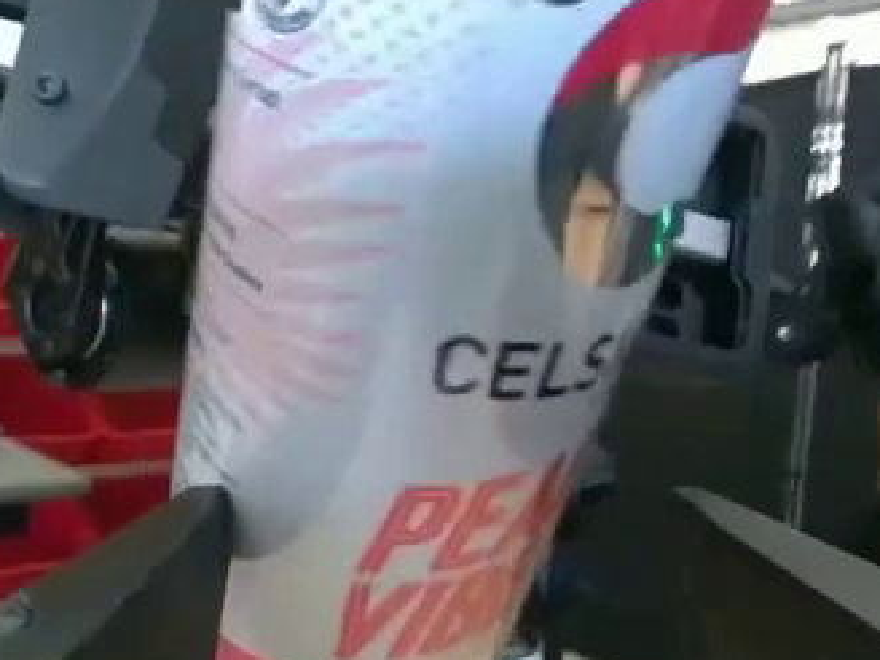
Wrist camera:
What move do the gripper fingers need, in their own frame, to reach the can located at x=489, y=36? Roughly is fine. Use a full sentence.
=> For the tool tip to get to the can located at x=489, y=36, move it 0.00 m to the right, 0.06 m up and 0.01 m back.
